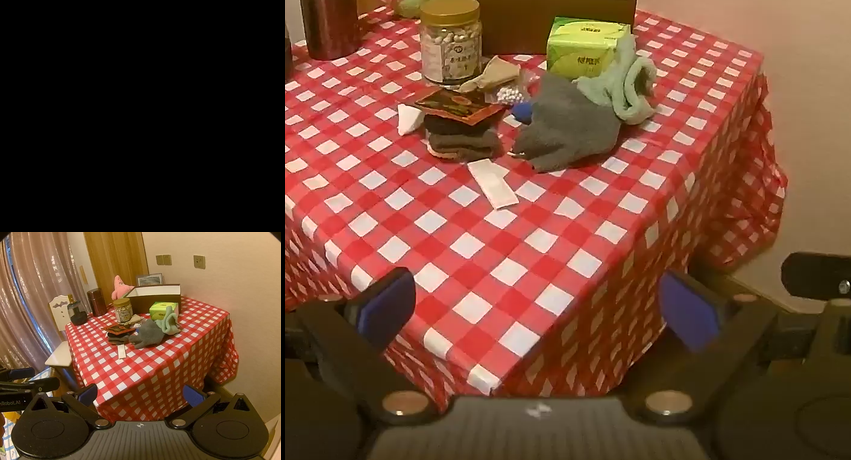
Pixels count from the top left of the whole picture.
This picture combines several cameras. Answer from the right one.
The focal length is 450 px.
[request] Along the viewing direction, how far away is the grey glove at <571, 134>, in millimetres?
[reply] The grey glove at <571, 134> sits about 564 millimetres away.
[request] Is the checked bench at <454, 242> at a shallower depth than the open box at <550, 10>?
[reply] yes
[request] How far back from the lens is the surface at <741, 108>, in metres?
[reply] Somewhere near 0.774 metres.
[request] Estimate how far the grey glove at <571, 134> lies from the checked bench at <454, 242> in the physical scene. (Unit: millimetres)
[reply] Roughly 210 millimetres in a straight line.
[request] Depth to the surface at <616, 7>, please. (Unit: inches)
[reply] 28.0 inches or so.
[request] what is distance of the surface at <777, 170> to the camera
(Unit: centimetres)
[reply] Estimated at 97.7 centimetres.
